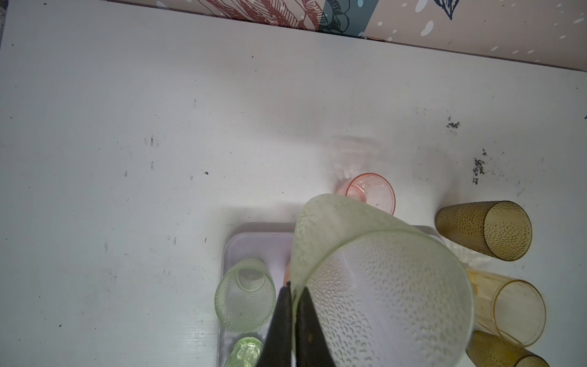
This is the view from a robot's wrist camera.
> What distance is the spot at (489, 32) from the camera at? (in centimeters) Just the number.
38.2
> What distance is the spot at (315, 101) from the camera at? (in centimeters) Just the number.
36.6
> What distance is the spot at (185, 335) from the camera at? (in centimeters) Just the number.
31.8
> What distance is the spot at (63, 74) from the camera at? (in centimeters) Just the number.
32.0
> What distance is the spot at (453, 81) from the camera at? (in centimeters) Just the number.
40.1
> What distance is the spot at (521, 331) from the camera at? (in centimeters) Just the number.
29.5
